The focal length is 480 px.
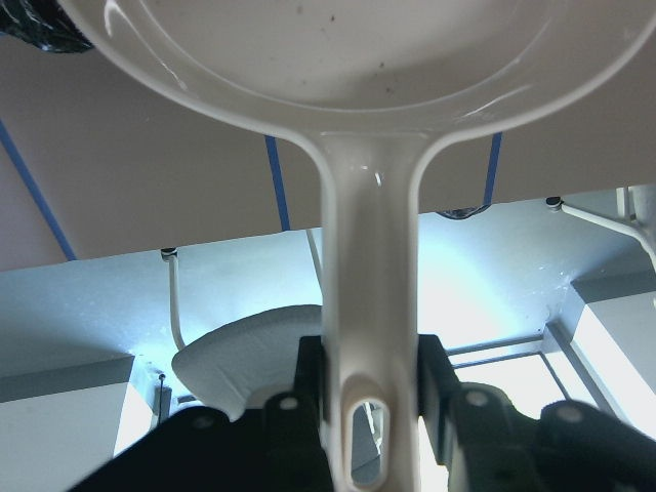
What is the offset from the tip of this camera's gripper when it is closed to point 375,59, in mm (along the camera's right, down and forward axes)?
(5, -115, 40)

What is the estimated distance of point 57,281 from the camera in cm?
164.9

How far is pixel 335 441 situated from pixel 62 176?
0.44 meters

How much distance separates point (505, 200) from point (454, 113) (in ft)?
1.36

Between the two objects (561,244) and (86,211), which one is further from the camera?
(561,244)

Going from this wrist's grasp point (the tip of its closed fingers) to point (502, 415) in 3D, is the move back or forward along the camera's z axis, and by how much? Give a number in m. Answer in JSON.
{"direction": "back", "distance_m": 0.055}

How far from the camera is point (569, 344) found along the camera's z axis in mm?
2090

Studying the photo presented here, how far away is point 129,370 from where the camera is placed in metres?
1.93

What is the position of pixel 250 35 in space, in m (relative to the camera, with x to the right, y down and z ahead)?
(-0.034, -0.084, 0.192)

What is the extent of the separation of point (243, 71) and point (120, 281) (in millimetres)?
1668

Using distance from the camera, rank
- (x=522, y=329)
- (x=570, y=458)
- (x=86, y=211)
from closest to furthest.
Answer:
1. (x=570, y=458)
2. (x=86, y=211)
3. (x=522, y=329)

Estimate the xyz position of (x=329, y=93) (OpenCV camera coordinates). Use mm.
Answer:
(-3, -63, 200)

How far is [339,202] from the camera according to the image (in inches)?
5.87

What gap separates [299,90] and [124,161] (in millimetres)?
329

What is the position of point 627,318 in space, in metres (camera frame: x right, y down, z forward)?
(1.130, 0.285, 1.853)

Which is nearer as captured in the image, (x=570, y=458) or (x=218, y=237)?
(x=570, y=458)

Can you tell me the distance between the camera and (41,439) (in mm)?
1721

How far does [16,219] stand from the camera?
0.49m

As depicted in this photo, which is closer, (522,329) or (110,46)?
(110,46)

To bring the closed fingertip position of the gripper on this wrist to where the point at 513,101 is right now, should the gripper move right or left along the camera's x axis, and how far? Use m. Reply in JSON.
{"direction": "right", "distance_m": 0.052}

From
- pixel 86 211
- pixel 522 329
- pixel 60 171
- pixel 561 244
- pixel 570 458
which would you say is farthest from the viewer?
pixel 522 329

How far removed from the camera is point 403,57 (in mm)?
200

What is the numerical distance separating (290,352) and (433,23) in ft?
3.73

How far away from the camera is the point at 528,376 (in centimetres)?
221.6

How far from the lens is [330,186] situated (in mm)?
150

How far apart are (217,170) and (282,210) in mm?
83

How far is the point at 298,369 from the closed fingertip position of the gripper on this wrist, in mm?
36
